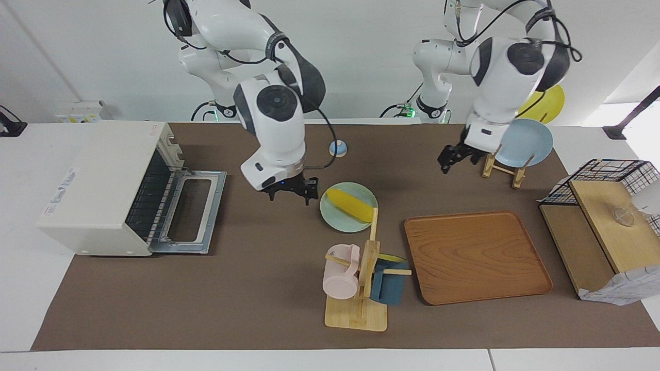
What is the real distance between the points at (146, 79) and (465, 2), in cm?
163.9
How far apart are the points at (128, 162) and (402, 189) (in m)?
0.820
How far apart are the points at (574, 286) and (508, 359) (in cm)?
30.6
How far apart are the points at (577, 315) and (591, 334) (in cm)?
5.0
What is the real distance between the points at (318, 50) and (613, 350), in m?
1.614
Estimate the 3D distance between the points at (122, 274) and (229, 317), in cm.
33.6
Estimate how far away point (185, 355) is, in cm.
77.0
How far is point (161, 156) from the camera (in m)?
0.974
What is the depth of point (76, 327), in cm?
79.9
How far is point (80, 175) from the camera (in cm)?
82.1
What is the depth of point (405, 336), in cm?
80.0
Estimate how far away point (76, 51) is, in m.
1.600
